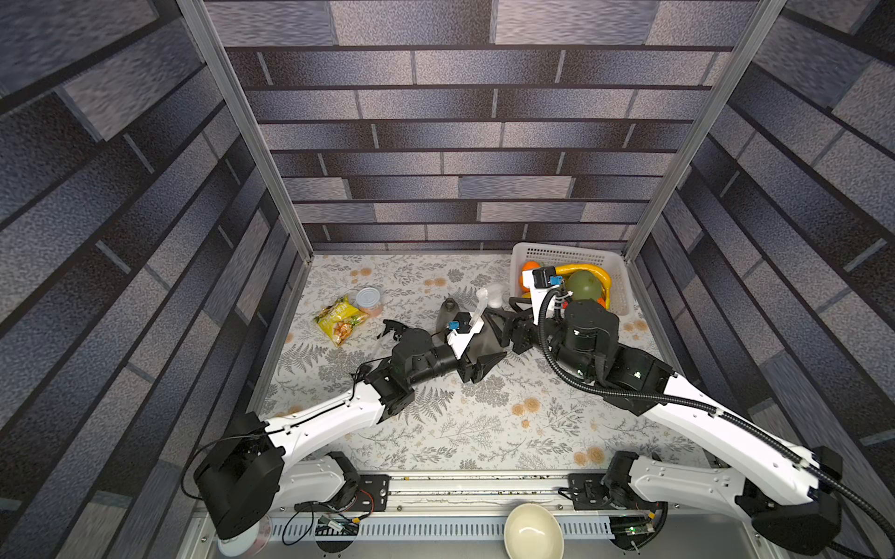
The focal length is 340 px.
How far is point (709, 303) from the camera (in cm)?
89.0
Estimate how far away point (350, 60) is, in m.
0.802
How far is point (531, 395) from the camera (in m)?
0.904
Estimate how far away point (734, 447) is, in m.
0.418
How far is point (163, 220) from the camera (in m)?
0.645
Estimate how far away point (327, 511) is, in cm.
72.9
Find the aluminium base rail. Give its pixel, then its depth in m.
(552, 490), 0.771 m
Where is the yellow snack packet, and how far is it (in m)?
(338, 319), 1.007 m
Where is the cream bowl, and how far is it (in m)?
(532, 531), 0.704 m
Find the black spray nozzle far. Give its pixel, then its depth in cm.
(389, 325), 102.7 cm
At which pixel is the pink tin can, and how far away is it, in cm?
(368, 299), 102.9 cm
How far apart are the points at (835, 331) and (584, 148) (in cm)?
67.5
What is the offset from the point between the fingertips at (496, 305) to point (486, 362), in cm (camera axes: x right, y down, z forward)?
-1.9, 10.9, -0.2
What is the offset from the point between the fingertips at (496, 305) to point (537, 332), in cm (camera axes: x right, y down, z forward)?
5.6, 3.8, -9.2
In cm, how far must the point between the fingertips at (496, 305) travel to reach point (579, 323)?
20.8
